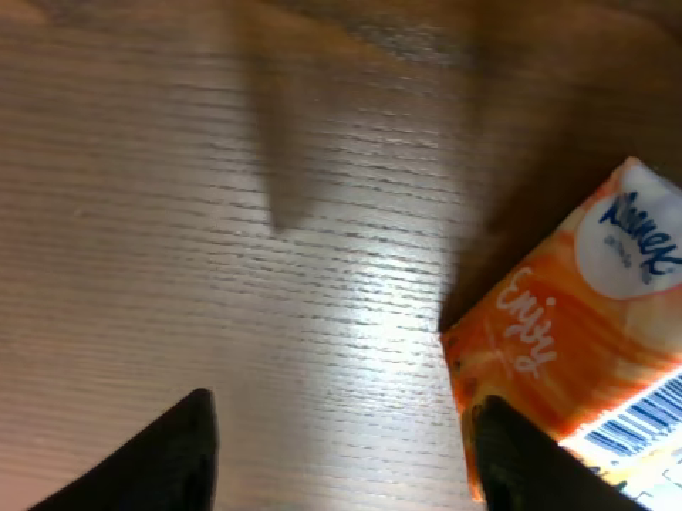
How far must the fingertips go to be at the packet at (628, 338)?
~2.2 inches

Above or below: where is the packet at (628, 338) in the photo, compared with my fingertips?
above

